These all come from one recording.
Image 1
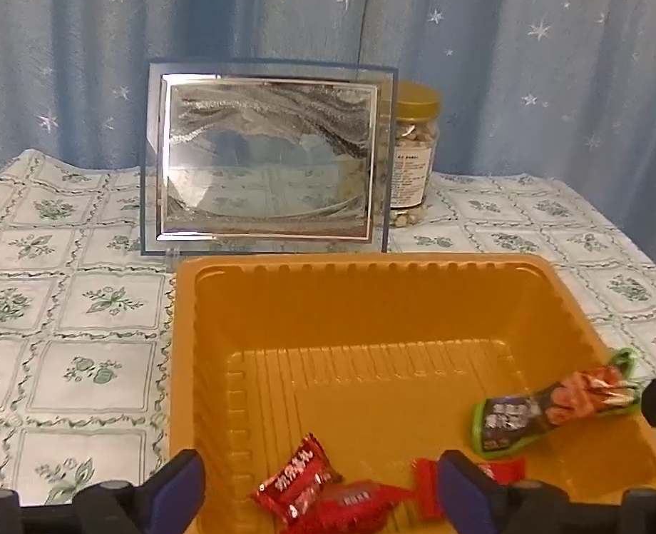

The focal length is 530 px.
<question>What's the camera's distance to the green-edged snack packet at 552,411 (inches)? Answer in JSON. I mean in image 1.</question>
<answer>{"answer_in": 11.5}</answer>
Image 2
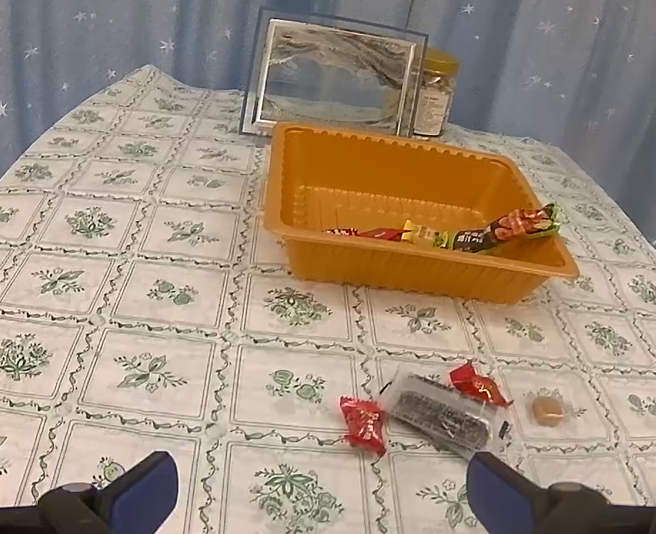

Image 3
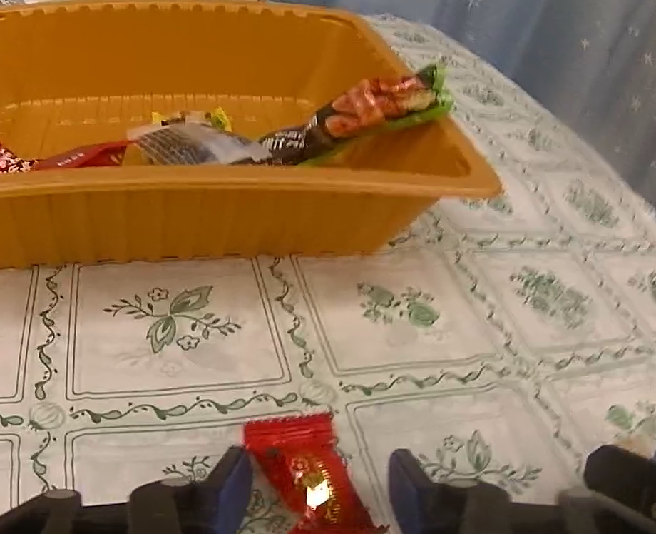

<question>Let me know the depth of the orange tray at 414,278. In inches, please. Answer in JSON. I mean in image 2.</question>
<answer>{"answer_in": 17.5}</answer>
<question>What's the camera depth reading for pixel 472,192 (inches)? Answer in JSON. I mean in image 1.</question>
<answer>{"answer_in": 25.9}</answer>
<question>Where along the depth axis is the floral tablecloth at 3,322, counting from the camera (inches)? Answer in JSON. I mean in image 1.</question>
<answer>{"answer_in": 14.5}</answer>
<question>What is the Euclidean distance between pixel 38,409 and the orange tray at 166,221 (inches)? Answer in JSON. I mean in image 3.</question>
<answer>{"answer_in": 3.4}</answer>
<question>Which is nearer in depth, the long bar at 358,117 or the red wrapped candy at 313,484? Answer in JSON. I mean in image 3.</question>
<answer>{"answer": "red wrapped candy"}</answer>
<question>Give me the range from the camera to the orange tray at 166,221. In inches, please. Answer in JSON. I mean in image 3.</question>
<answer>{"answer_in": 8.0}</answer>
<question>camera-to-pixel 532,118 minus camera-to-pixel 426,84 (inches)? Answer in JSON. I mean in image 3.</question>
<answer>{"answer_in": 8.3}</answer>
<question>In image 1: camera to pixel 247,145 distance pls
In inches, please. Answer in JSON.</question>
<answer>{"answer_in": 17.5}</answer>
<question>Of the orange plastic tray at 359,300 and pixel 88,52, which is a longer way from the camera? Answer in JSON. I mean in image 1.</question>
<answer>{"answer": "pixel 88,52"}</answer>
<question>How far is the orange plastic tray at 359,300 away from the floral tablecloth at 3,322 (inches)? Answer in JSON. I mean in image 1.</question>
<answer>{"answer_in": 11.1}</answer>
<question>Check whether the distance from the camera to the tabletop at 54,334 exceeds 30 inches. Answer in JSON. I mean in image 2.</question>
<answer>{"answer": false}</answer>
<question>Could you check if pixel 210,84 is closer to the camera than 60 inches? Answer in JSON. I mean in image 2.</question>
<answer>{"answer": true}</answer>
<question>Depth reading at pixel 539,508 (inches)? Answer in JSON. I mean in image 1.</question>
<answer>{"answer_in": 3.3}</answer>
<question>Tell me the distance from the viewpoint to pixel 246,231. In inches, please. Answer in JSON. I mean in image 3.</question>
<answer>{"answer_in": 8.7}</answer>
